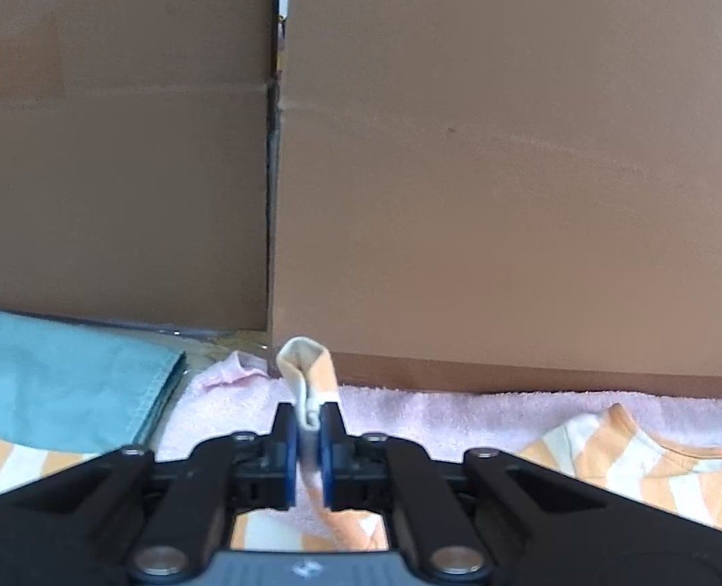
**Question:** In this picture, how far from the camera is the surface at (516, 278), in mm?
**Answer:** Approximately 264 mm.

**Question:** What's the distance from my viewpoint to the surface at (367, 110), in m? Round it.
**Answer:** I'd estimate 0.21 m.

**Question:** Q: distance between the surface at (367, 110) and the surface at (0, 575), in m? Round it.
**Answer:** They're about 0.21 m apart.

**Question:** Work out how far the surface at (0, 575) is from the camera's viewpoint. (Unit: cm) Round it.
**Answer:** Its depth is about 5 cm.

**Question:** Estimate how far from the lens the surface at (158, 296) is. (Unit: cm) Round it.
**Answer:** It's roughly 33 cm from the lens.

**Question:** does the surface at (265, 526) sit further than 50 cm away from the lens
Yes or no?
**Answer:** no

